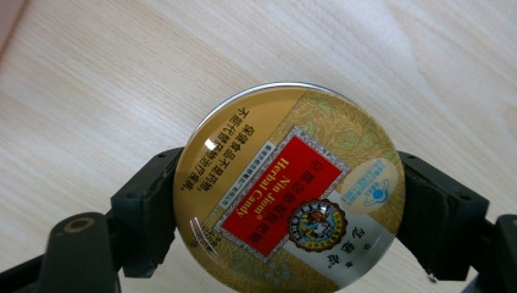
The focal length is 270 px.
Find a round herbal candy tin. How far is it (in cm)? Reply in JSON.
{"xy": [289, 176], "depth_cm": 6.6}
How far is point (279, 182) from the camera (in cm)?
6.6
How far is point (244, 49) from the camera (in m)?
0.139
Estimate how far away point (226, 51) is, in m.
0.139
